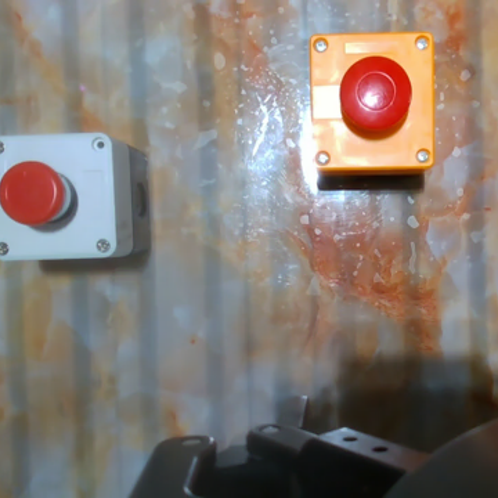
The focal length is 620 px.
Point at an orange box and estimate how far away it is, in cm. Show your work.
Position in the image: (354, 151)
Edge pixels: (372, 33), (372, 173)
Apparent size = 173 - 33 = 140 px
Physical size: about 8.0 cm
Distance from the camera = focal length * physical size / apparent size = 620 * 8.0 / 140 = 35.4 cm
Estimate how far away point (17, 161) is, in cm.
36.0
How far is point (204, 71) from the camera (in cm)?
42.8
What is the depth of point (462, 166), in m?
0.43
